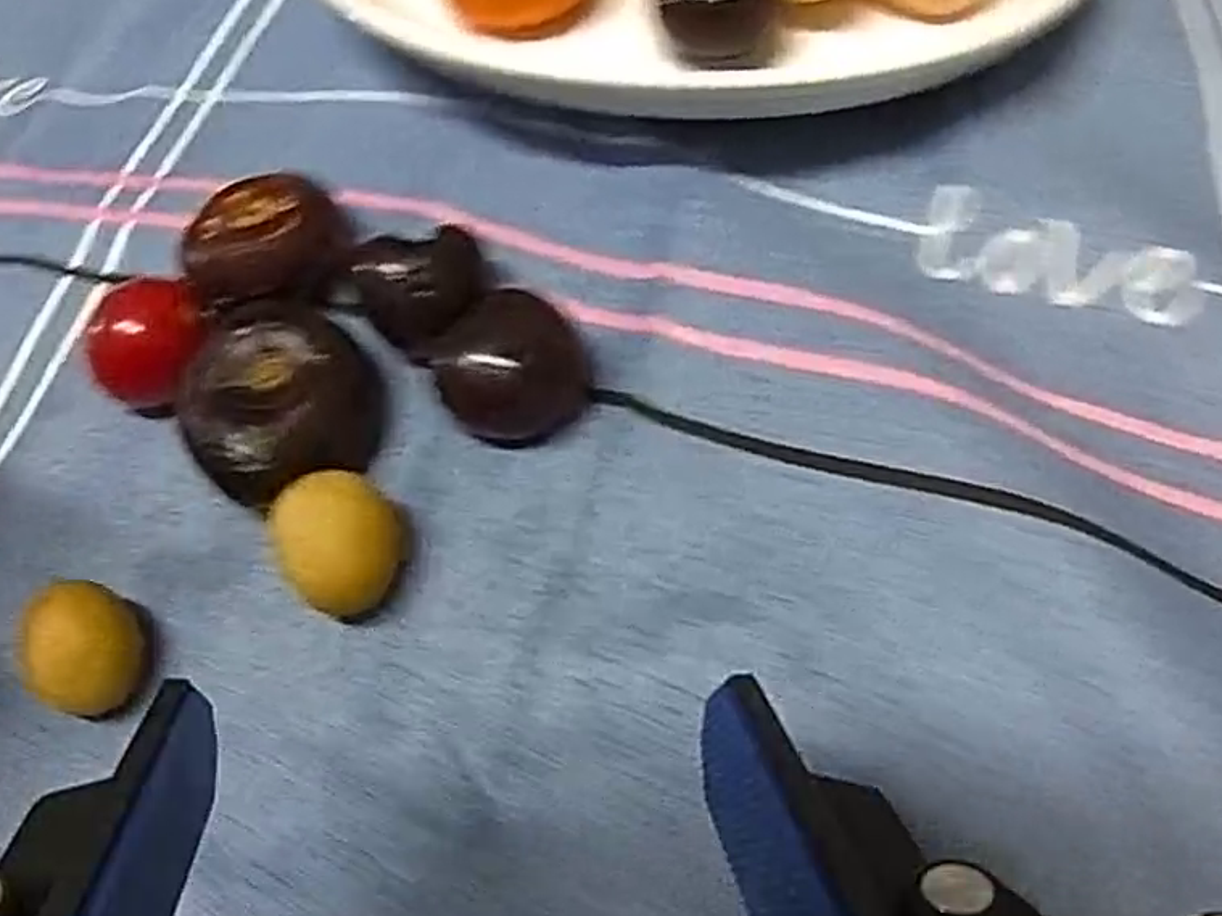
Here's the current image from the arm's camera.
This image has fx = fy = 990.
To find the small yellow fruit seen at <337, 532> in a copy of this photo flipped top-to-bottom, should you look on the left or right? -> left
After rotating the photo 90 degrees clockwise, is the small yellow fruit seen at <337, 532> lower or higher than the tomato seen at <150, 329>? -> lower
